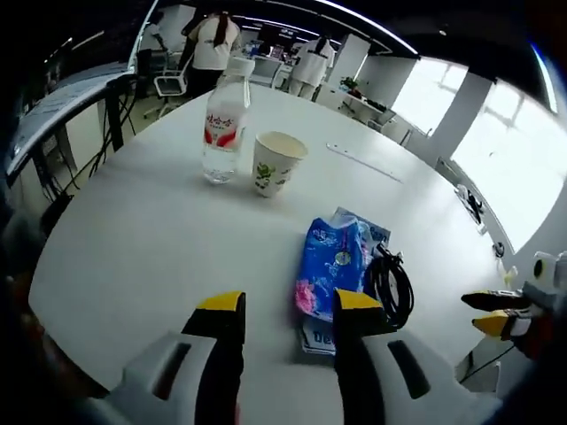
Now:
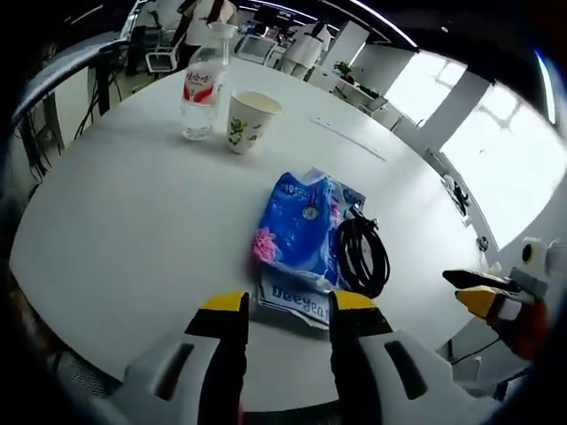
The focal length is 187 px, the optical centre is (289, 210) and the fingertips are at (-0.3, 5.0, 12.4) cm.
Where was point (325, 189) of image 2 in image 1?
[356, 234]
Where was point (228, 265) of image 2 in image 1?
[267, 313]
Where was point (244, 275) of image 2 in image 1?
[285, 323]
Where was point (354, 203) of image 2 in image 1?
[380, 239]
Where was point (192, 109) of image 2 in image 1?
[215, 153]
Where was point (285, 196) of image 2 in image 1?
[318, 242]
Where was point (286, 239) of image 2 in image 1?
[322, 287]
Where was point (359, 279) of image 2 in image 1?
[386, 313]
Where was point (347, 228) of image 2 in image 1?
[376, 268]
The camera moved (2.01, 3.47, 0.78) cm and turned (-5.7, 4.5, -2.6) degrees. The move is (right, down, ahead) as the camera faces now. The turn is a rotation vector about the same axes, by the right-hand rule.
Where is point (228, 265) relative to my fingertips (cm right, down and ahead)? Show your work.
Same point in image 1: (267, 313)
Lens distortion: too large to triangulate
Depth ≈ 16.4 cm
Right of the camera ≈ -5.7 cm
Down from the camera ≈ 5.1 cm
Offset = (right, down, depth) − fingertips = (-5.7, 5.1, 16.4) − (-0.3, 5.0, 12.4) = (-5.4, 0.1, 4.0) cm
Between the fingers? no
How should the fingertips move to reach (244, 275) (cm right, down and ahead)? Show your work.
Same point in image 1: (285, 323)
Lens distortion: too large to triangulate
Depth ≈ 16.5 cm
Right of the camera ≈ -4.2 cm
Down from the camera ≈ 6.1 cm
Offset = (right, down, depth) − fingertips = (-4.2, 6.1, 16.5) − (-0.3, 5.0, 12.4) = (-3.9, 1.1, 4.1) cm
Between the fingers? no
